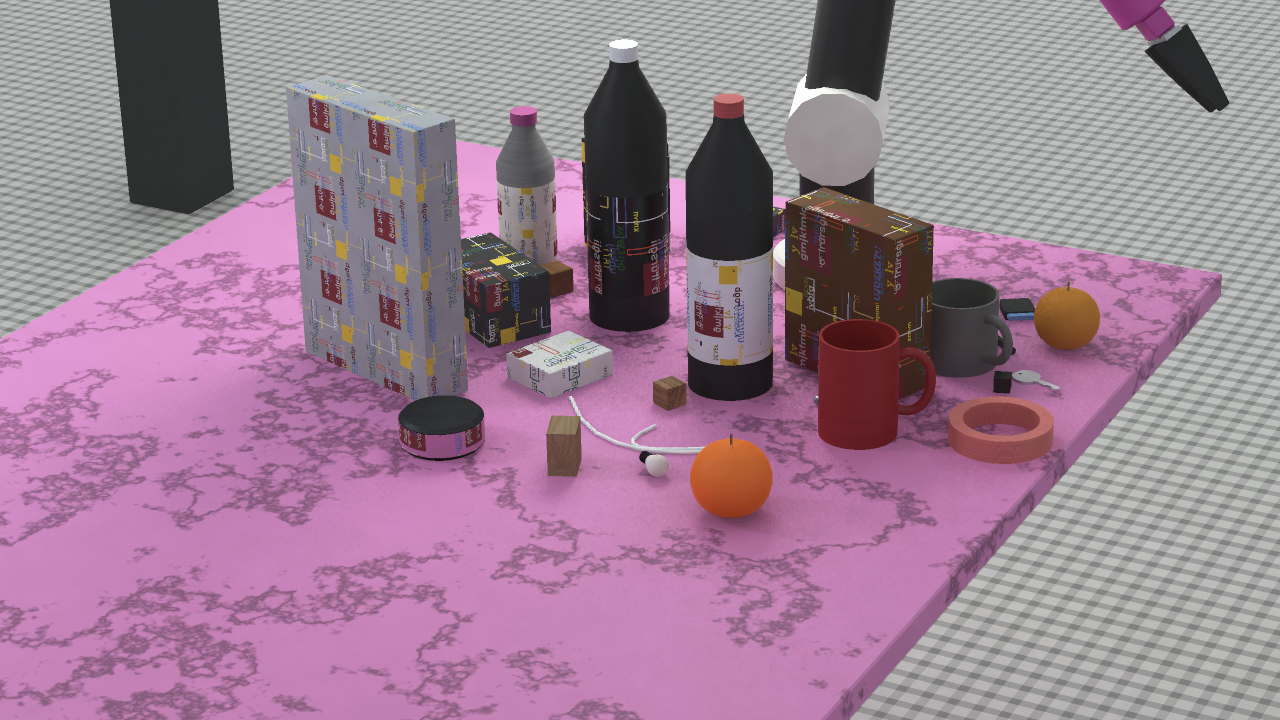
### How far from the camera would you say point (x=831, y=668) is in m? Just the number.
2.38

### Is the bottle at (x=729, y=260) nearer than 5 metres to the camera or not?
Yes.

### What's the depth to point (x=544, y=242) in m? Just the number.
3.14

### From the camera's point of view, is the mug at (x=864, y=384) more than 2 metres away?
Yes.

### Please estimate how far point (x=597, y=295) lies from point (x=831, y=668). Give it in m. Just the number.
0.76

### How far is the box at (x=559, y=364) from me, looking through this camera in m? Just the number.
2.89

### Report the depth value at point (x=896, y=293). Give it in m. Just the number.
2.81

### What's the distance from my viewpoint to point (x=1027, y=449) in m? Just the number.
2.72

